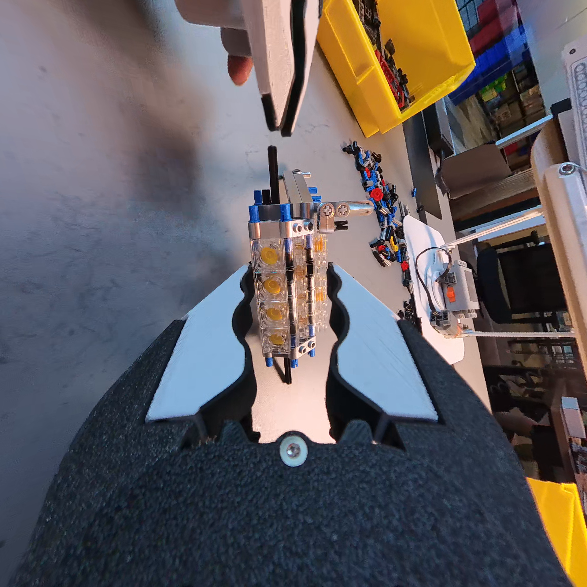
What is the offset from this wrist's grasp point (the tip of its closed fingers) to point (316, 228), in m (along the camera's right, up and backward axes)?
(0.013, 0.022, 0.014)

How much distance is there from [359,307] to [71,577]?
0.314 ft

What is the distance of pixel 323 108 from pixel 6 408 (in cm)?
34.6

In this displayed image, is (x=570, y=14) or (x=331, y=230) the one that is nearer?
(x=331, y=230)

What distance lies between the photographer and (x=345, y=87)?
303 millimetres

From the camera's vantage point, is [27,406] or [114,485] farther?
[27,406]

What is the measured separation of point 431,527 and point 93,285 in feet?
0.490

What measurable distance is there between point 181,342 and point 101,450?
0.034 m

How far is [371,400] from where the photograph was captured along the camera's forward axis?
0.066 m

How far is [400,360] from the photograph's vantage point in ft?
0.254

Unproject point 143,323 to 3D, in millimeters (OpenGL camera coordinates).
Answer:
(-79, -16, -129)

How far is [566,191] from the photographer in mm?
243

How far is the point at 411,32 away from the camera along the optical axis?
0.427 m

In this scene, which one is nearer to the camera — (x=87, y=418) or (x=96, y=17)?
(x=87, y=418)

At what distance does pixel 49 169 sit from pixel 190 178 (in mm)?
68

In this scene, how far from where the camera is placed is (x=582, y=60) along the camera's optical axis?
0.228 m

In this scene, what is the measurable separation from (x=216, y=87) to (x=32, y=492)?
0.255 m

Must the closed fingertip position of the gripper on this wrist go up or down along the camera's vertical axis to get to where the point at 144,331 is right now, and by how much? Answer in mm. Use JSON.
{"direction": "down", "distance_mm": 35}

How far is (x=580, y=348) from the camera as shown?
25.1 centimetres

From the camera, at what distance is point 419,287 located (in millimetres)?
352

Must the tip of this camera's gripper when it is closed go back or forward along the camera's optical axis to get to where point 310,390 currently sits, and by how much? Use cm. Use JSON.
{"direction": "forward", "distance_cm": 4.2}

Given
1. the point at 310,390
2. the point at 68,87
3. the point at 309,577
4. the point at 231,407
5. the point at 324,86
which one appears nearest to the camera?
the point at 309,577

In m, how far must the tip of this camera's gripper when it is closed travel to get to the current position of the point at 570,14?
5.067

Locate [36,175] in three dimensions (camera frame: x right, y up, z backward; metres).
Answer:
(-0.118, 0.054, -0.113)

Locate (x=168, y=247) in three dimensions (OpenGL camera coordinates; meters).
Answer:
(-0.073, 0.027, -0.145)

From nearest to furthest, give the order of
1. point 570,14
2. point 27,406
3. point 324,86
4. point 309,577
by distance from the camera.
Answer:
point 309,577 → point 27,406 → point 324,86 → point 570,14

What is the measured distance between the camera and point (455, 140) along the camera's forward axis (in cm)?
376.3
